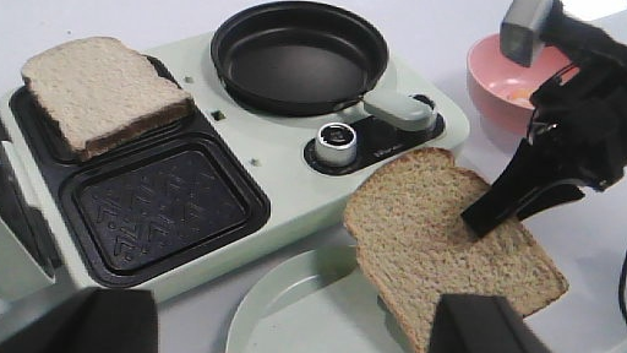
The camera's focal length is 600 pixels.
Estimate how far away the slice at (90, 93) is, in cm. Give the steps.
Physical size ≈ 9.9 cm
Opposite edges: (48, 113), (153, 66)
Size in pixels = sqrt((153 - 48)^2 + (113 - 66)^2) = 115 px
Distance from the camera = focal length * physical size / size in pixels = 600 * 9.9 / 115 = 51.7 cm
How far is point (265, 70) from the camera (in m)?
0.573
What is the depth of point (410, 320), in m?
0.398
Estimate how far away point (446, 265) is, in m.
0.396
